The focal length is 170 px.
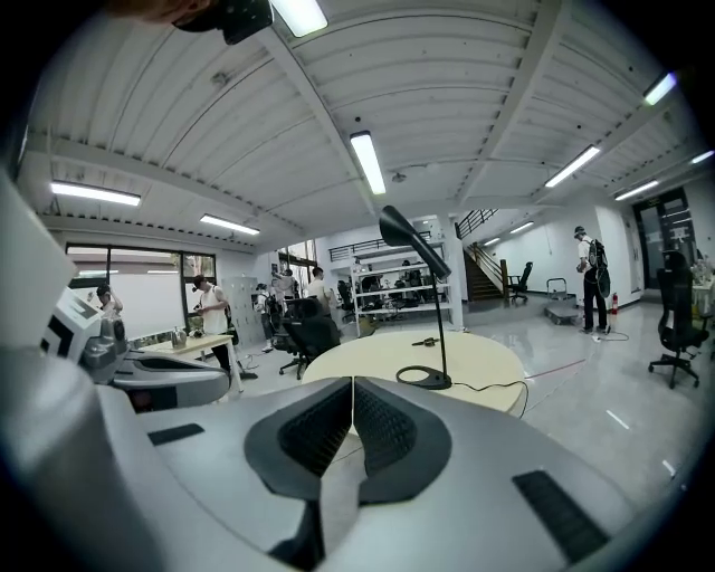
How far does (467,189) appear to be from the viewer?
2591 millimetres

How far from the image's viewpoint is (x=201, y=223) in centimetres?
281.7

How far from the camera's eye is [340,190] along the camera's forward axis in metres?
2.789

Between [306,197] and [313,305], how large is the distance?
8.488 ft

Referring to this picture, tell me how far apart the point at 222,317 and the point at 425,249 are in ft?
9.551

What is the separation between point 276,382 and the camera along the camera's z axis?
216.6cm

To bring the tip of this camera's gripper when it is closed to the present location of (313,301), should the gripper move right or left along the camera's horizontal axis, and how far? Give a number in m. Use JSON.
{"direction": "left", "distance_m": 0.257}

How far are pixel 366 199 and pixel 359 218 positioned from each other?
1.093m

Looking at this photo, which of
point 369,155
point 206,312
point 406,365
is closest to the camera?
point 406,365

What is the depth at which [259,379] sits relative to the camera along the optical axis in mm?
2260

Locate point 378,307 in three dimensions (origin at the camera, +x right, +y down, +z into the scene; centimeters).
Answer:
(55.1, 32.8, 362.9)

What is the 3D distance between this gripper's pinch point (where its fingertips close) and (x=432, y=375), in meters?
0.609

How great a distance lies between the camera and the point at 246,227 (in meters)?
2.800

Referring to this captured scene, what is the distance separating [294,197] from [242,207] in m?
0.934

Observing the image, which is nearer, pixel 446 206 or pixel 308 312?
pixel 308 312

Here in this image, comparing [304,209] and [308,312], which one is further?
[304,209]

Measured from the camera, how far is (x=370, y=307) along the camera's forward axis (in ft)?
11.841

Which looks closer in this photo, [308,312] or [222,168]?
[308,312]

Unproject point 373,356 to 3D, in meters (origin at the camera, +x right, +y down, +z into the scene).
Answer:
(0.114, 0.348, 0.884)

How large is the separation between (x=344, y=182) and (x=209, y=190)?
7.028 feet

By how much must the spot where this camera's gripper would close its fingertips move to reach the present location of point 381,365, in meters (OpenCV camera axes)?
(0.145, 0.295, 0.660)

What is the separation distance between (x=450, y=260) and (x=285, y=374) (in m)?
3.725

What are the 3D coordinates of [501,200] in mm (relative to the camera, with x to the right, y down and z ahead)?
(3482, -2165, 2945)

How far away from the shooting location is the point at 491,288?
445.2 centimetres

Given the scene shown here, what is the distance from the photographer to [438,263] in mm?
484

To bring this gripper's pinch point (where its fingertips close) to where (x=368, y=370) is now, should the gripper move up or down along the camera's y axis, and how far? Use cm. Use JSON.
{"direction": "down", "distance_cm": 30.3}

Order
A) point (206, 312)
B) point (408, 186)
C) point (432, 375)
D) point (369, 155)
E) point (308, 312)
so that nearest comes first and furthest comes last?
point (432, 375) < point (308, 312) < point (369, 155) < point (206, 312) < point (408, 186)
